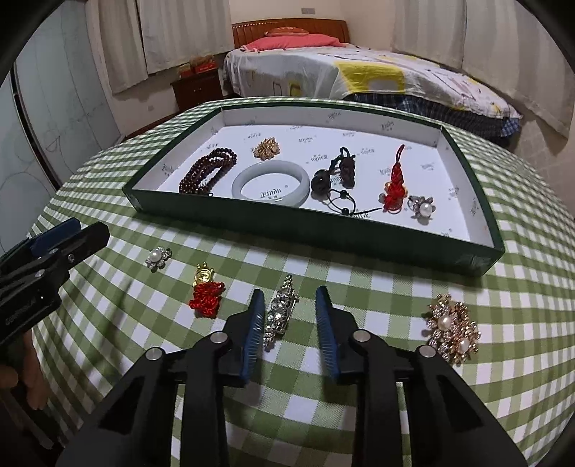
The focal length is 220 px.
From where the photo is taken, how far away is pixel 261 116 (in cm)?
29.1

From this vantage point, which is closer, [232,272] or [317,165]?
[232,272]

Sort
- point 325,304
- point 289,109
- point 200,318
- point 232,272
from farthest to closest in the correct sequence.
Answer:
point 289,109 > point 232,272 > point 200,318 > point 325,304

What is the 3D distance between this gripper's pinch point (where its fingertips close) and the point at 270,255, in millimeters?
39

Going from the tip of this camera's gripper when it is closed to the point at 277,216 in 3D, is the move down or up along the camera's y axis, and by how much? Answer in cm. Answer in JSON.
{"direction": "up", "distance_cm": 5.2}

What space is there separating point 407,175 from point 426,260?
111mm

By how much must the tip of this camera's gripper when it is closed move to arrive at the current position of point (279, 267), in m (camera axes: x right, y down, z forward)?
(-0.009, -0.018, 0.017)

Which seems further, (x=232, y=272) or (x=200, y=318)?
(x=232, y=272)

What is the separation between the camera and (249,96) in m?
1.199

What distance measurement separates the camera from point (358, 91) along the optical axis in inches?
16.76

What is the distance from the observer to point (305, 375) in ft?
0.336

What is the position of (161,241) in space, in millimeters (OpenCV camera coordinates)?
(-113, 1, 171)

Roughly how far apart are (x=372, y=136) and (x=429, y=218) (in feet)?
0.498

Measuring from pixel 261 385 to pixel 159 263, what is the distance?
0.395ft

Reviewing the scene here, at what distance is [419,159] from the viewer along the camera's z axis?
0.217m

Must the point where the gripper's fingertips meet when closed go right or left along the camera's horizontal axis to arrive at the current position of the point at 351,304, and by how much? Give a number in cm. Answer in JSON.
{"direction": "right", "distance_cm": 3.6}

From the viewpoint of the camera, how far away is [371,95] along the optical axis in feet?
1.481

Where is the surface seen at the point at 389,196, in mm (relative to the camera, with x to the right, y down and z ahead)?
(84, -37, 170)

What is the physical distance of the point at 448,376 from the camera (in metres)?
0.049

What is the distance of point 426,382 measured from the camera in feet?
0.161

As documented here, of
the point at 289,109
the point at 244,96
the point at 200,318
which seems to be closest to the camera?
the point at 200,318

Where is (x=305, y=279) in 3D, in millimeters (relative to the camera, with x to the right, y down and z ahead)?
(10, 25, 140)

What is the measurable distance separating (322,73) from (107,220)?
55.3cm

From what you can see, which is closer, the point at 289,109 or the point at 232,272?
the point at 232,272

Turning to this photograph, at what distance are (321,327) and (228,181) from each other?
17.0 cm

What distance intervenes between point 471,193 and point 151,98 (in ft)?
8.864

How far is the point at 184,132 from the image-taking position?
9.46 inches
